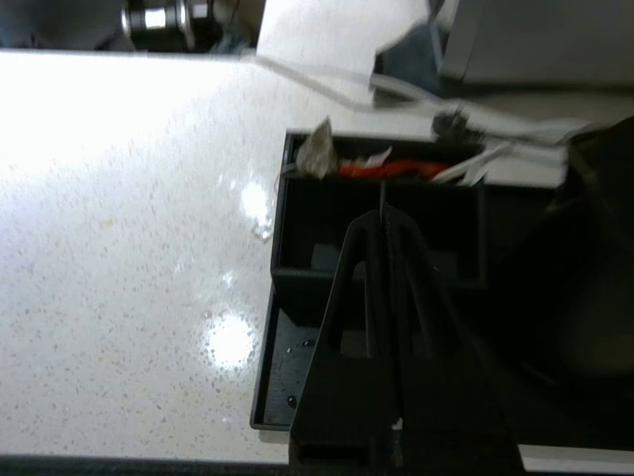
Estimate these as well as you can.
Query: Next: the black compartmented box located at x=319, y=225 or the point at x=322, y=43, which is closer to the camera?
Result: black compartmented box located at x=319, y=225
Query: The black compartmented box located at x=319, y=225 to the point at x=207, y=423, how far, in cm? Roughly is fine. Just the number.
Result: 18
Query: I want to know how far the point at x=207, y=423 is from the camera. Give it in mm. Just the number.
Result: 319
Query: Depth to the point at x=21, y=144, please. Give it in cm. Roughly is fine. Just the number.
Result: 48
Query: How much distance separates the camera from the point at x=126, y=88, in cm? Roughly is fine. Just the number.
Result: 52
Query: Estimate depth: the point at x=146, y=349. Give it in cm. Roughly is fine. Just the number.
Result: 35
